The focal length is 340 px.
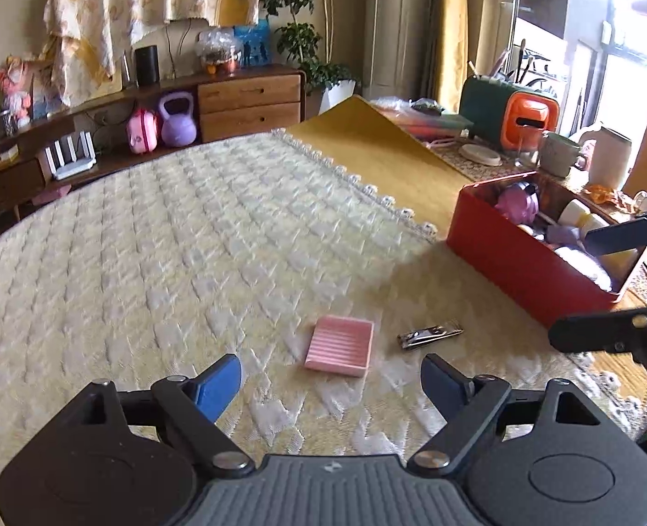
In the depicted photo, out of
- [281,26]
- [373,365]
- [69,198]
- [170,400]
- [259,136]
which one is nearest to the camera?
[170,400]

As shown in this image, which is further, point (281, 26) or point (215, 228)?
point (281, 26)

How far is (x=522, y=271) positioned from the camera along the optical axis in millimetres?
260

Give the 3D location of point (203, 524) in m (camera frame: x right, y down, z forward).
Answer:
(-0.019, 0.040, 0.039)

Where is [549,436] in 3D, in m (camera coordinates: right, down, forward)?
(0.047, 0.036, 0.053)

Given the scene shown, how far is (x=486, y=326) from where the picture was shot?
25.1cm

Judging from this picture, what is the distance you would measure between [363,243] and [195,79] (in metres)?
1.538

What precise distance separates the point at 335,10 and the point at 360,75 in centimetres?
41.2

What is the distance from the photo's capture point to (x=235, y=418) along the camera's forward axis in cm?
19.0

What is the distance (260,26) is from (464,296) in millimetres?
1844

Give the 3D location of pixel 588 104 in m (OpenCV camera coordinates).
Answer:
(2.180, -1.353, 1.992)

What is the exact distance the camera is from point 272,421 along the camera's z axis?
0.624 ft

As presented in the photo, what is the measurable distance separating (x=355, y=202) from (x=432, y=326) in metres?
0.198

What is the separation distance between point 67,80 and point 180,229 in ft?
5.342

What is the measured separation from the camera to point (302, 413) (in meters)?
0.196

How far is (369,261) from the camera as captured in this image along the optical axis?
0.315 meters

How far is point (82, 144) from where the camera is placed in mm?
1362

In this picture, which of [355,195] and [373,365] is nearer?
[373,365]

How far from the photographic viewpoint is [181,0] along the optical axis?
1.186 metres

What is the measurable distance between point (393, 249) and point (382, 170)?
19.9 cm

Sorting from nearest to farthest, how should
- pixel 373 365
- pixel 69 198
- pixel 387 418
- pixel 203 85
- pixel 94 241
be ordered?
1. pixel 387 418
2. pixel 373 365
3. pixel 94 241
4. pixel 69 198
5. pixel 203 85

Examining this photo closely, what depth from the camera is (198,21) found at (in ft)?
4.567

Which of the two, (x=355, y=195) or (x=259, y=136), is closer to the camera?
(x=355, y=195)
